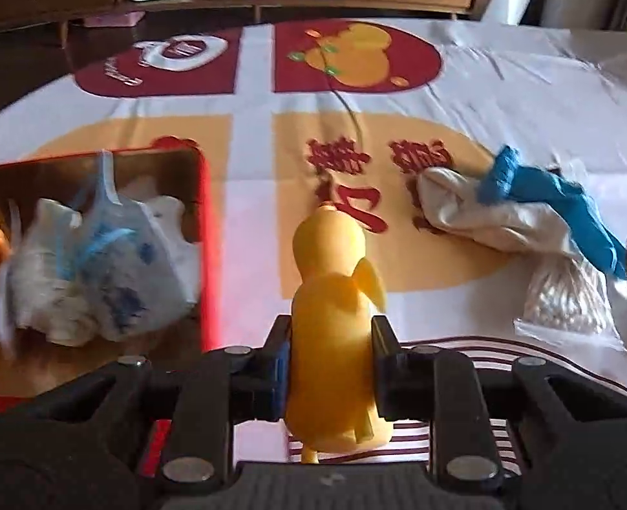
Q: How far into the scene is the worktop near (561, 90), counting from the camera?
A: about 54.1 cm
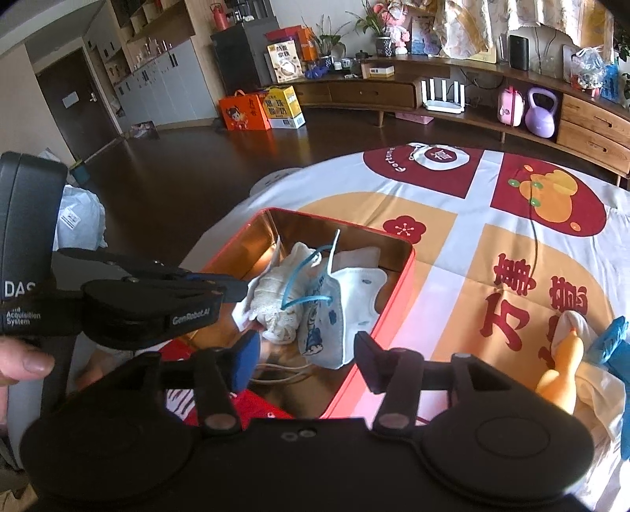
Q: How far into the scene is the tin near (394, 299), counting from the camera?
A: about 22.0 cm
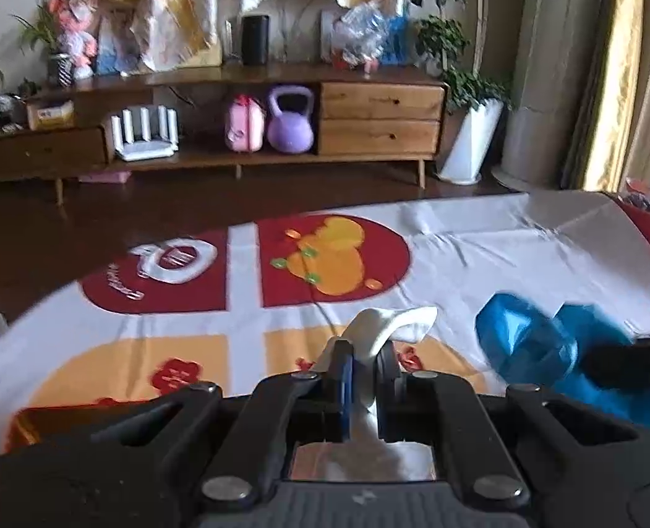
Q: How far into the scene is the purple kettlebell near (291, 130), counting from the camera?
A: about 173.7 cm
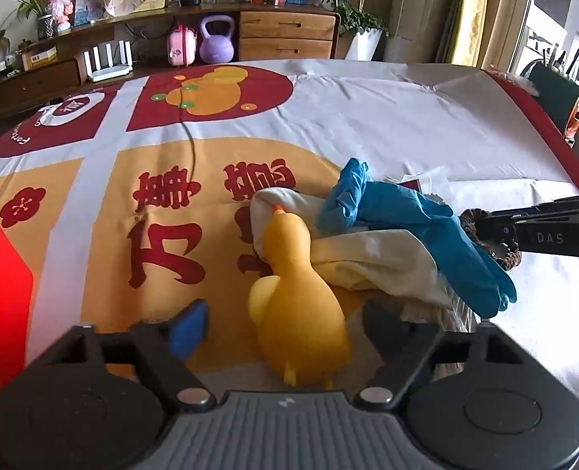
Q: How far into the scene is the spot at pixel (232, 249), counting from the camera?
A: about 19.7 cm
